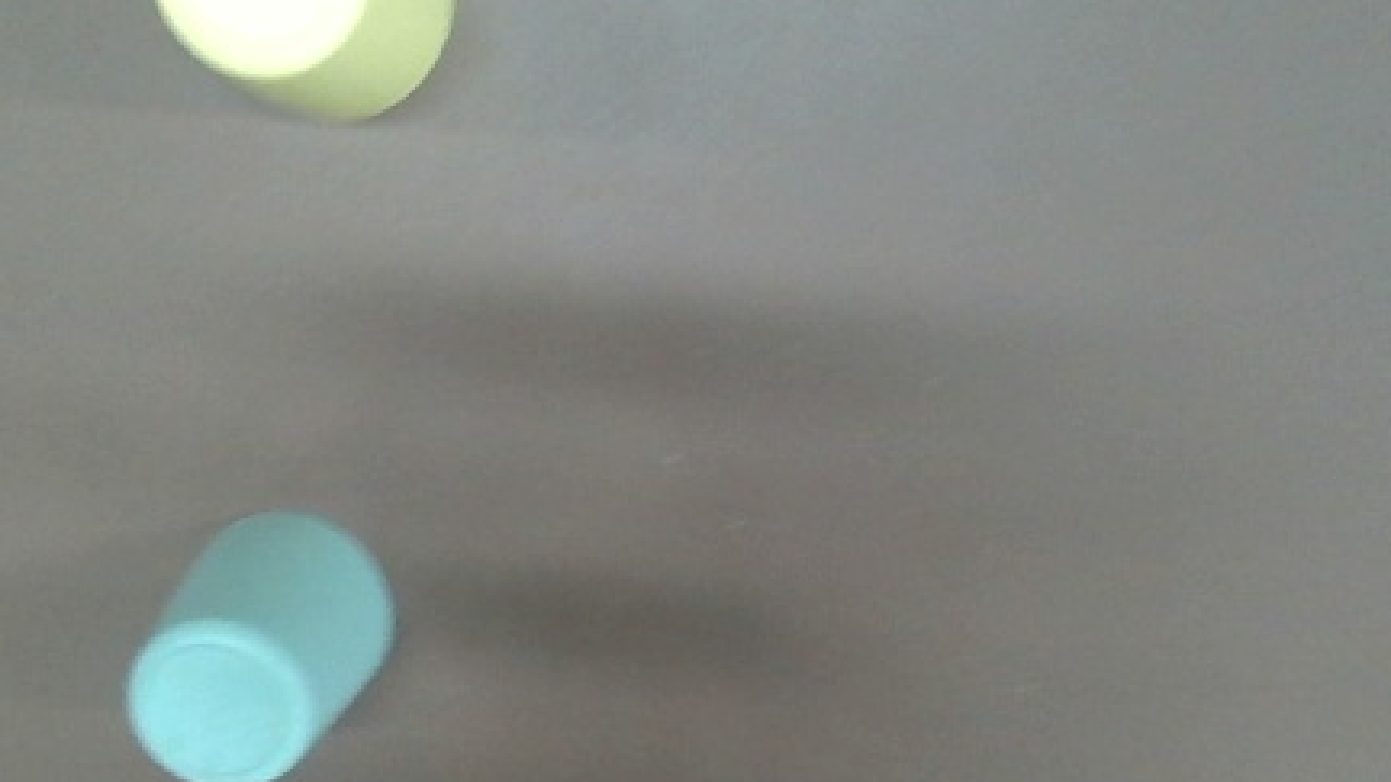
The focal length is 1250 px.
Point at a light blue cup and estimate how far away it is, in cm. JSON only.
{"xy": [275, 629], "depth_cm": 37.3}
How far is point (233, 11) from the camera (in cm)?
31.1
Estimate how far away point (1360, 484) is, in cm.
42.1
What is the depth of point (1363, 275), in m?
0.400
